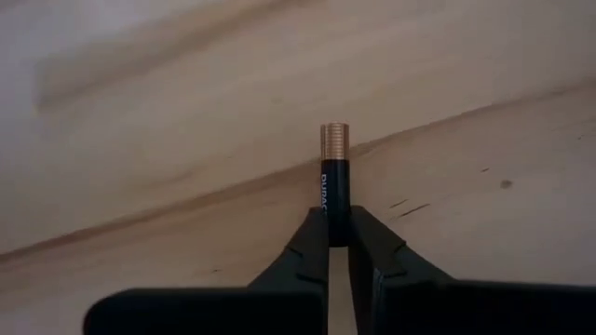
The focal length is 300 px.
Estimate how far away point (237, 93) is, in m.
0.136
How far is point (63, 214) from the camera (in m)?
0.135
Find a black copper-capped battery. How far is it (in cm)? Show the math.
Location: (334, 177)
Endpoints: (334, 123), (336, 246)
Size in pixels = sqrt((336 - 334)^2 + (246 - 123)^2) = 123 px
Actual size: about 4.3 cm
Depth = focal length * actual size / size in pixels = 300 * 4.3 / 123 = 10.5 cm
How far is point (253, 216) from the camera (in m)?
0.125
